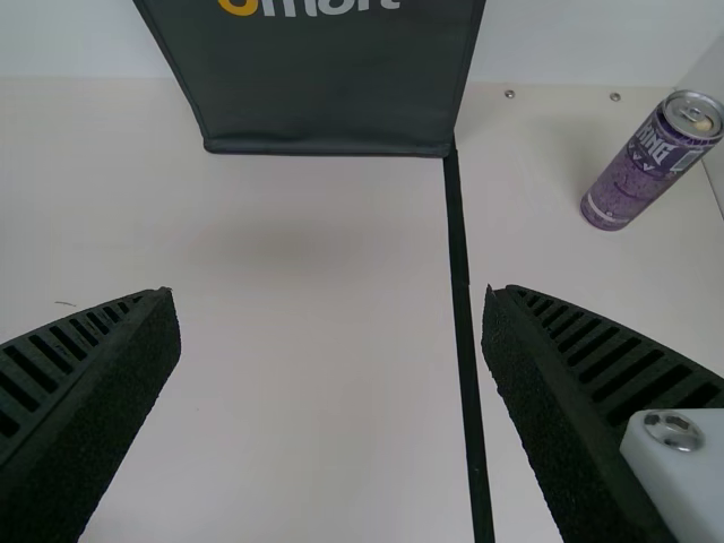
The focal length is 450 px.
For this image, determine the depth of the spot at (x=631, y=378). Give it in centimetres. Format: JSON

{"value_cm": 7.8}

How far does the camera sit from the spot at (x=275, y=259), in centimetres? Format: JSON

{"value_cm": 48.2}

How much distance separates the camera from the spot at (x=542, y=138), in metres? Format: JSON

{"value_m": 0.556}

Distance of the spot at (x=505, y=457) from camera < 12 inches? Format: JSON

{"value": false}

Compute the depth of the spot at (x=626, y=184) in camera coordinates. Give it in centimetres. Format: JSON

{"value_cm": 43.3}

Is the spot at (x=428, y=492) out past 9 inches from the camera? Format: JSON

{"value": true}

